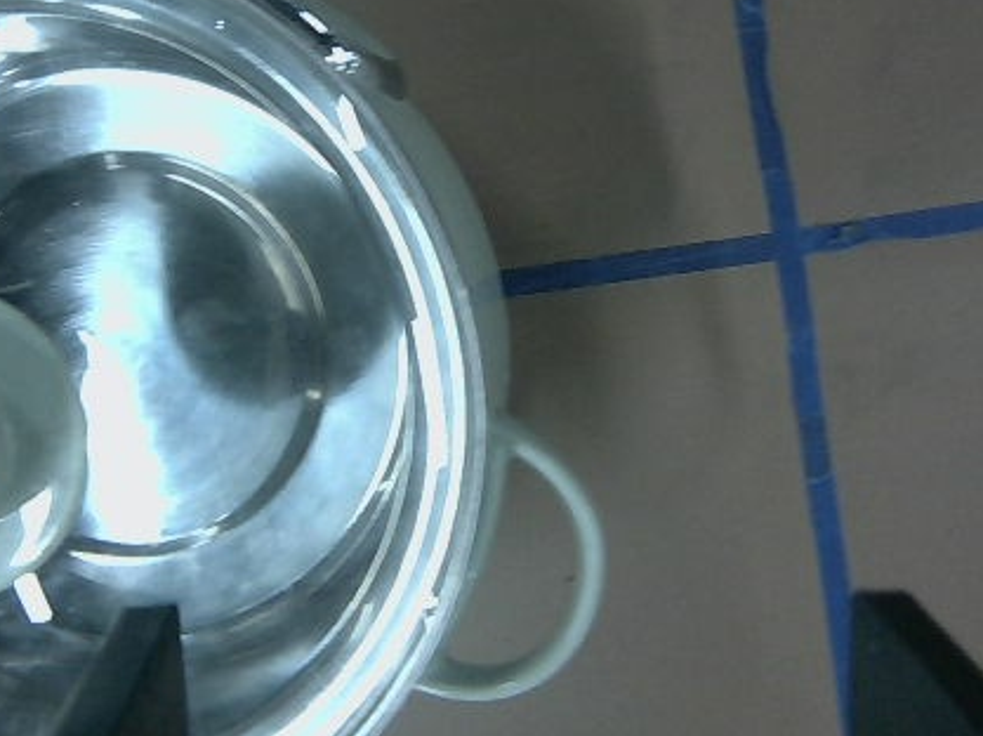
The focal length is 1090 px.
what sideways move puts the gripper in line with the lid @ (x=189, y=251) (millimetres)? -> Left: 90 mm.
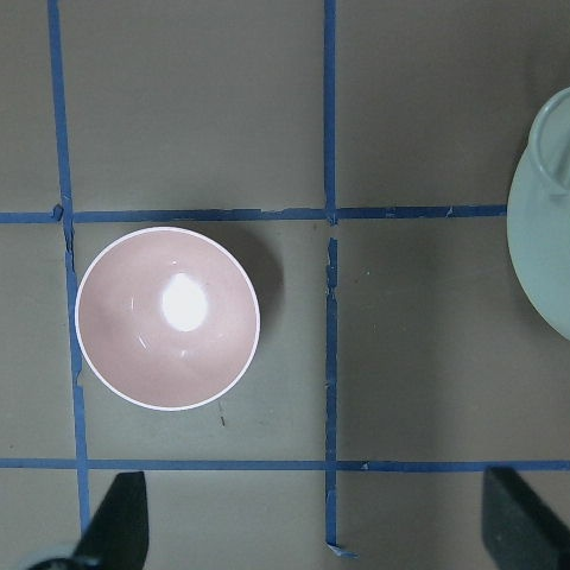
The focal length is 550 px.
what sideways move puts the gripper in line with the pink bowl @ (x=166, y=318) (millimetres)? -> Left: 105 mm.
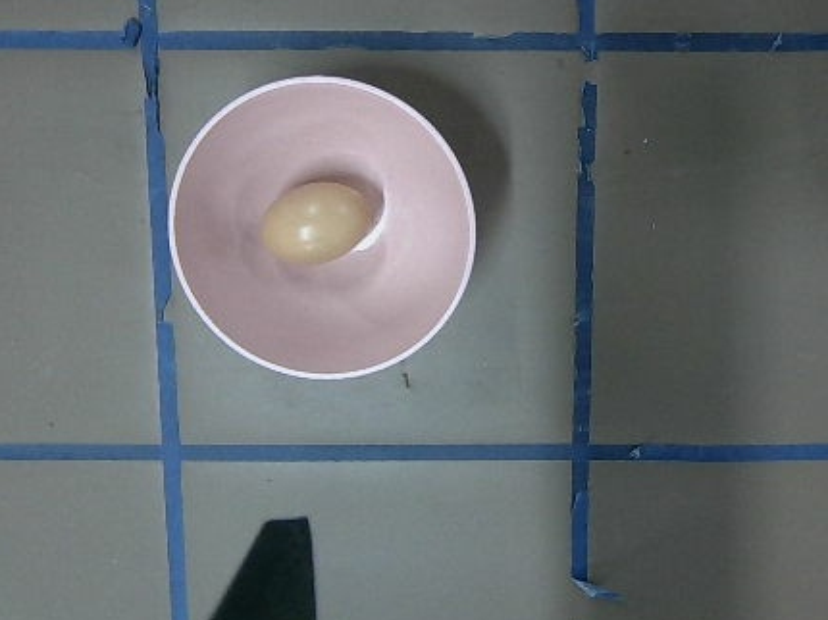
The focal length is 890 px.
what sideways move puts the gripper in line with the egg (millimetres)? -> Left: 113 mm.
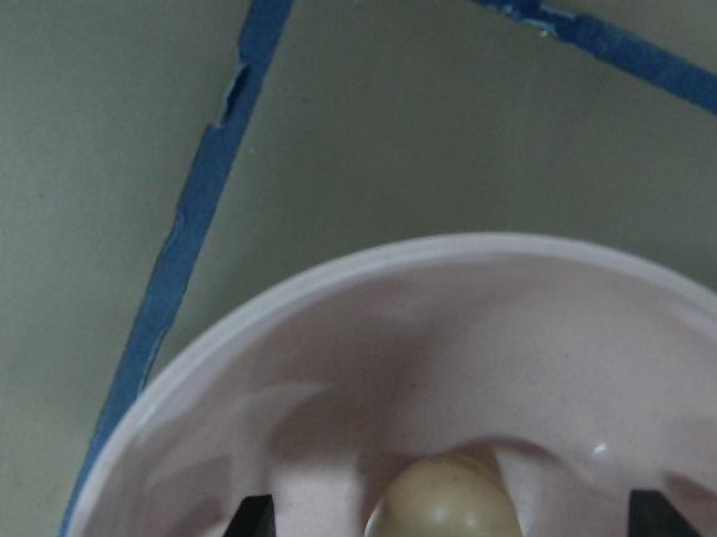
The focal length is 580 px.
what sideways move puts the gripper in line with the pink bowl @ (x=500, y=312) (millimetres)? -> Right: 15 mm.
